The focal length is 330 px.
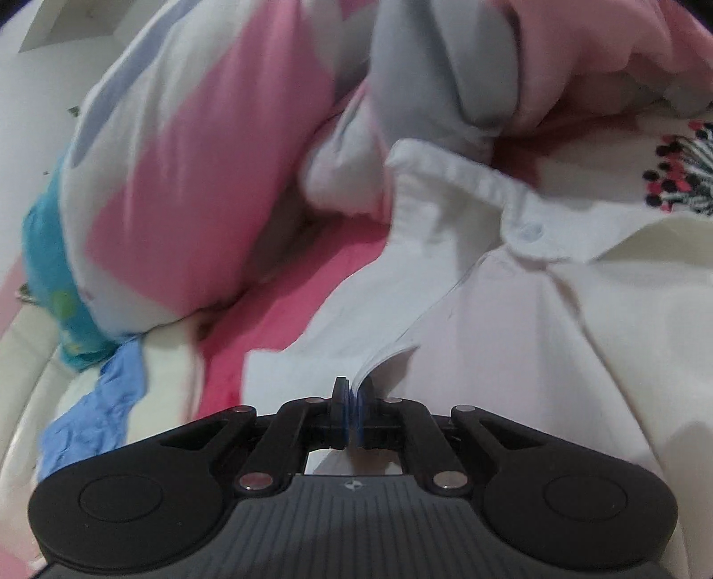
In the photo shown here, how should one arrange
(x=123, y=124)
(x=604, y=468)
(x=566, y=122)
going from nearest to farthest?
1. (x=604, y=468)
2. (x=566, y=122)
3. (x=123, y=124)

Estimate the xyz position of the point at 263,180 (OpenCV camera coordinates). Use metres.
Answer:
(-0.079, -0.110, 0.271)

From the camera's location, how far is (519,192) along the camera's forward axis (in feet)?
0.503

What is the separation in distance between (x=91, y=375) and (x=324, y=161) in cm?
48.9

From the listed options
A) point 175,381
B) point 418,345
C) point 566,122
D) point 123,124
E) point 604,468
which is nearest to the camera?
point 604,468

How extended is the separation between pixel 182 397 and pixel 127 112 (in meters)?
0.282

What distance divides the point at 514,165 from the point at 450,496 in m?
0.214

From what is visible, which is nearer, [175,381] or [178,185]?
[178,185]

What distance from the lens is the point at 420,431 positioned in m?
0.077

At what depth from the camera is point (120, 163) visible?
8.70 inches

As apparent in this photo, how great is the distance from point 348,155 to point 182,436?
8.73 inches

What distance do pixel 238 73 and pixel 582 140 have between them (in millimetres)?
258

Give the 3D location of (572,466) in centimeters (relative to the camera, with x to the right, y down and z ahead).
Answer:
(4.6, 3.4, 5.2)

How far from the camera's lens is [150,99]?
0.206 metres

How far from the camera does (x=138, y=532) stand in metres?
0.034

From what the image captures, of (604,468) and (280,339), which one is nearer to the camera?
(604,468)

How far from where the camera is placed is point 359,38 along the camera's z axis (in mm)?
215

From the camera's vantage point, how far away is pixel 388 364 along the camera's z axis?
0.475ft

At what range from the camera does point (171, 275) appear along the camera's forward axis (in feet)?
1.029

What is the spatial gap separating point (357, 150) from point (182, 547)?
0.801ft

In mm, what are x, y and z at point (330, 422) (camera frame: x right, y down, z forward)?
(-7, 34, 92)

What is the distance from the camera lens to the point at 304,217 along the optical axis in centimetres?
33.9

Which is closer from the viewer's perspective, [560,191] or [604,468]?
[604,468]
